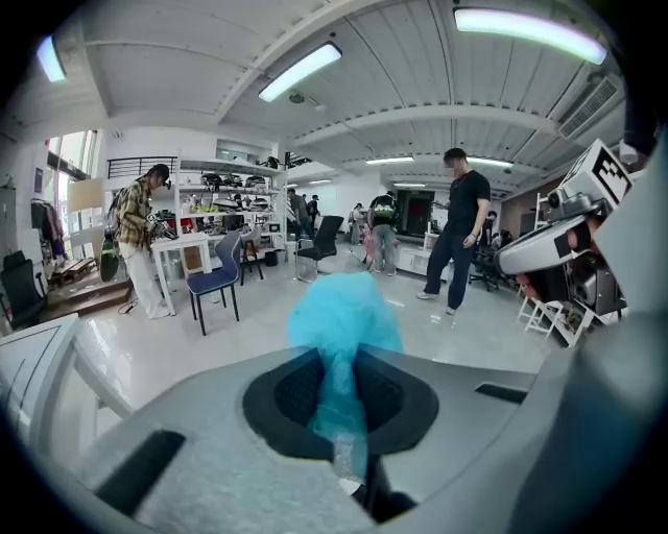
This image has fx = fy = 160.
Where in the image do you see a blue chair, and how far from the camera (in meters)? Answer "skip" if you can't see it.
(x=214, y=281), 1.18 m

